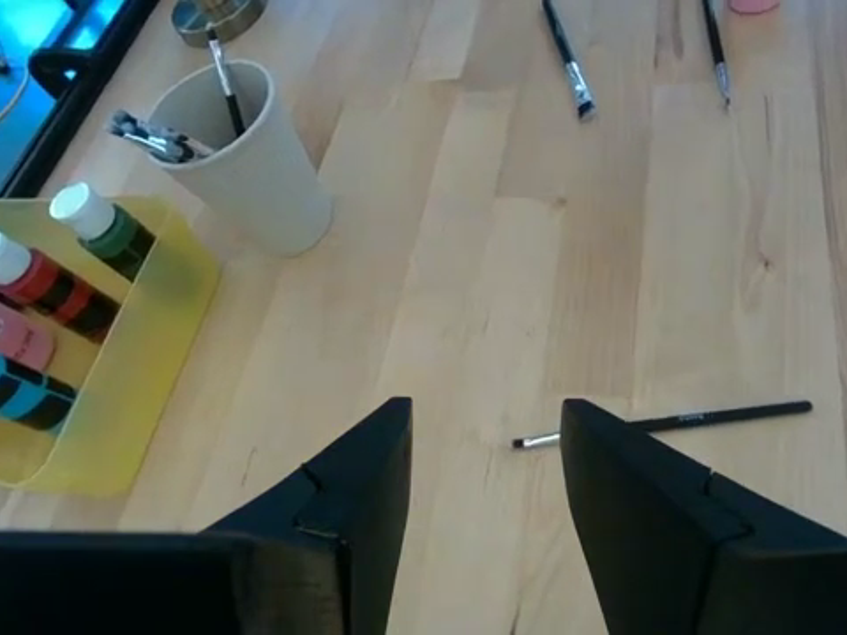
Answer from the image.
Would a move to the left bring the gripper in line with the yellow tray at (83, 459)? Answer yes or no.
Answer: Yes.
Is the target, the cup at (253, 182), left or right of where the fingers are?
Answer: left
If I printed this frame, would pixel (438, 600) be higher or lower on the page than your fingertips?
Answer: Lower.
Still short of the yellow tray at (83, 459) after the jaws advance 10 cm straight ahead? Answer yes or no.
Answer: Yes.
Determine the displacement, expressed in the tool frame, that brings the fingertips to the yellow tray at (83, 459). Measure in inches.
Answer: left by 7.9, down by 4.7, forward by 6.6
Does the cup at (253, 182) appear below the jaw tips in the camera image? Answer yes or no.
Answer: No.
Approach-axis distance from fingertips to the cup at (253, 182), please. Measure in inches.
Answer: 9.3
